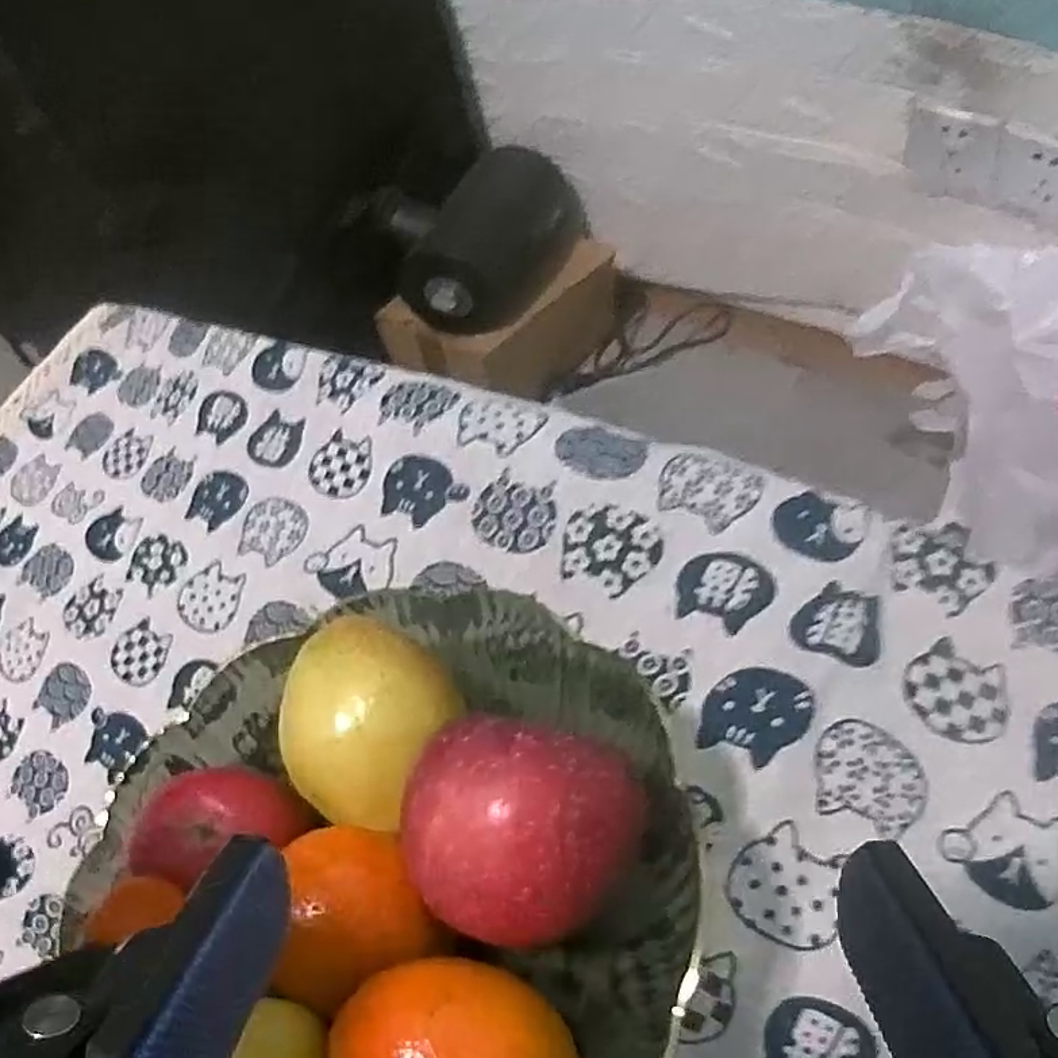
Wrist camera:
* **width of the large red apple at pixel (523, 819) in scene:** 6.1 cm
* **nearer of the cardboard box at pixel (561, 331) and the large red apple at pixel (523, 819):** the large red apple
